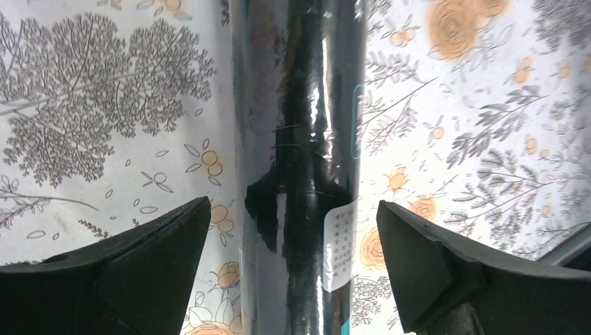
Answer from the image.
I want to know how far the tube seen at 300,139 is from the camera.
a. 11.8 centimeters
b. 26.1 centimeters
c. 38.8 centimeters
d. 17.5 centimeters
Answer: a
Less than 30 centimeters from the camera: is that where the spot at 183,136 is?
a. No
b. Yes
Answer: b
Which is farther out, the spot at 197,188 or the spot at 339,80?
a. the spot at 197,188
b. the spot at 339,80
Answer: a
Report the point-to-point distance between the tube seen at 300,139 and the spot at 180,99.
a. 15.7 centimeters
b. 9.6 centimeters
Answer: b
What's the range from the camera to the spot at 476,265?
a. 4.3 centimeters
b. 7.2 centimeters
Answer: b
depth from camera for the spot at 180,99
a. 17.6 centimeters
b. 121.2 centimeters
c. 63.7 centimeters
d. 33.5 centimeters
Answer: a
